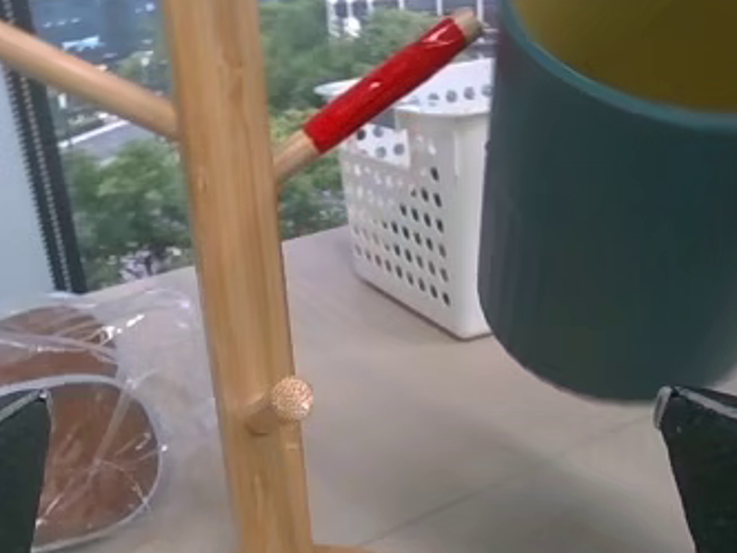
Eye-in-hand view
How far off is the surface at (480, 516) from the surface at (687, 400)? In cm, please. 28.2 cm.
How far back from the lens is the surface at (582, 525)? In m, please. 0.358 m.
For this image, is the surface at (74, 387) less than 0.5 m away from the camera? Yes.
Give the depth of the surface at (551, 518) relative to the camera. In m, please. 0.363 m.
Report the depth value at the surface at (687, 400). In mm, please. 99 mm.
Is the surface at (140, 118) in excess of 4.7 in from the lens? Yes.
